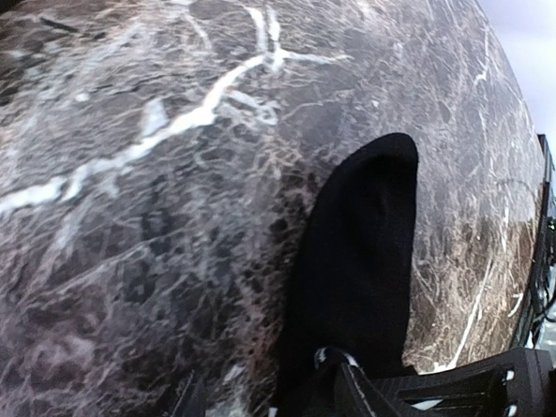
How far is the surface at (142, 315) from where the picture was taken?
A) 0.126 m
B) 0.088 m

B) 0.088 m

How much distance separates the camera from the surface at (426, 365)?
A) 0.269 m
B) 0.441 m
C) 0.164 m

C) 0.164 m

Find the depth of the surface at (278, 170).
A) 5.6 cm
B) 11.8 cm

B) 11.8 cm

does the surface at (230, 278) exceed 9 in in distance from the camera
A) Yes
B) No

B) No

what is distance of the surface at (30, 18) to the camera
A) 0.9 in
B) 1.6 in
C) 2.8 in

C) 2.8 in

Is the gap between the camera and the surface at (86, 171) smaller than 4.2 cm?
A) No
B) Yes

A) No

